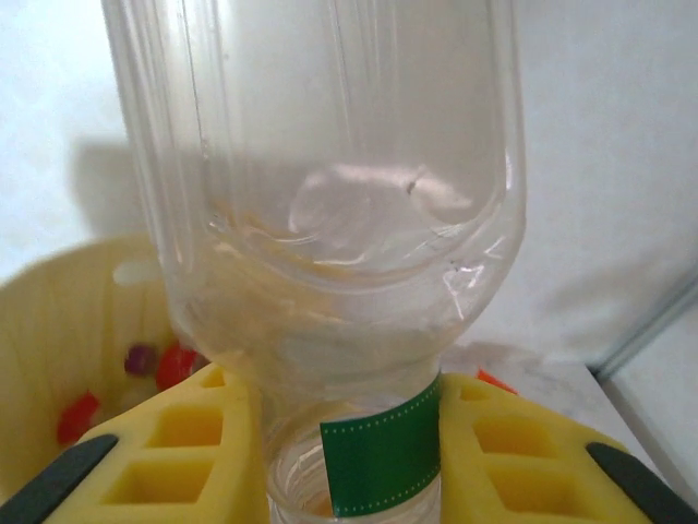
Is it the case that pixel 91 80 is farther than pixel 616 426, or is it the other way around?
pixel 616 426

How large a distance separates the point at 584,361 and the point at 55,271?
95.0 cm

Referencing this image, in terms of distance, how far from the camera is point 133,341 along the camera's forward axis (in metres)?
0.415

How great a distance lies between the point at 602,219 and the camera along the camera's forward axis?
60.2 centimetres

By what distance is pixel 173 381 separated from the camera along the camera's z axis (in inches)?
15.87

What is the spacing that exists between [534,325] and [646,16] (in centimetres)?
50.2

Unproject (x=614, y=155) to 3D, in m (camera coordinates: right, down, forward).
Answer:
(0.331, -0.130, 0.524)

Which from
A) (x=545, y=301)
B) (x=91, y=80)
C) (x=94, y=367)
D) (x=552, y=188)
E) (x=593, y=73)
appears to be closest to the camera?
(x=91, y=80)

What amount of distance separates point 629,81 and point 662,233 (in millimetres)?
307

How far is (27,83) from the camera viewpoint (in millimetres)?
356

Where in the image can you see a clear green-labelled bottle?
(327, 218)

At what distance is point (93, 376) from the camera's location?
397 millimetres

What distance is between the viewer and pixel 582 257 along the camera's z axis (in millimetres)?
653

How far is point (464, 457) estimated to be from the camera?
6.1 centimetres

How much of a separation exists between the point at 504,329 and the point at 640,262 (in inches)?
9.55

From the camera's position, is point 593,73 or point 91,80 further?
point 593,73

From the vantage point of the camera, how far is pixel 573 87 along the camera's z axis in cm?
44.8

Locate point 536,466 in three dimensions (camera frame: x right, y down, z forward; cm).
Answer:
(2.6, 2.8, 5.8)
